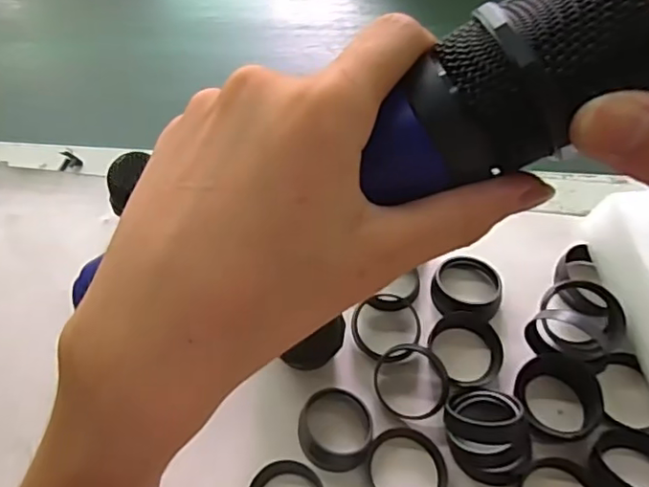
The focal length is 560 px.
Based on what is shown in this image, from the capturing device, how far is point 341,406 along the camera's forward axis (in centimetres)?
36.4

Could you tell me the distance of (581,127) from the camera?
15.1 centimetres

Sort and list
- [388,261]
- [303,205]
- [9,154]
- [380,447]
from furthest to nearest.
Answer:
[9,154] → [380,447] → [388,261] → [303,205]

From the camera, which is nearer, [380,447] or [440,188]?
[440,188]

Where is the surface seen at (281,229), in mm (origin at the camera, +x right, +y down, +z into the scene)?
(-11, -4, 141)

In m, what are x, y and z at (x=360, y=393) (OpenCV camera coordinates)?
(0.019, 0.091, 0.369)

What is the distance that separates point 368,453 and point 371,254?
0.737ft

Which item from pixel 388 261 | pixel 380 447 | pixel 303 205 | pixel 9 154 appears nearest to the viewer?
pixel 303 205

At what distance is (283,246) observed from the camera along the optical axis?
0.141 meters

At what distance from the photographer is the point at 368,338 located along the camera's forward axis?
38.6cm

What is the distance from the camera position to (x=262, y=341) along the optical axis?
149 mm

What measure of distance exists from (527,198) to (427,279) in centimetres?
23.5

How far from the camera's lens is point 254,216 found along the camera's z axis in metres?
0.140

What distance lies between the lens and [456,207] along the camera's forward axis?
0.560 feet

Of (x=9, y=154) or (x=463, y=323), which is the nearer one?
(x=463, y=323)

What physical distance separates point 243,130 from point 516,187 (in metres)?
0.083

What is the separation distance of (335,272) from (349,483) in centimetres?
23.2

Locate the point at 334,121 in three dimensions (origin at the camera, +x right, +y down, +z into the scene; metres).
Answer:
(0.002, -0.032, 0.145)

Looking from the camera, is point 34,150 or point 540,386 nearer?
point 540,386

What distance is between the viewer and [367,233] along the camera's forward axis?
15.9 centimetres

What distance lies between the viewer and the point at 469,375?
376 mm

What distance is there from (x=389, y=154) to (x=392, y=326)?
0.244 m
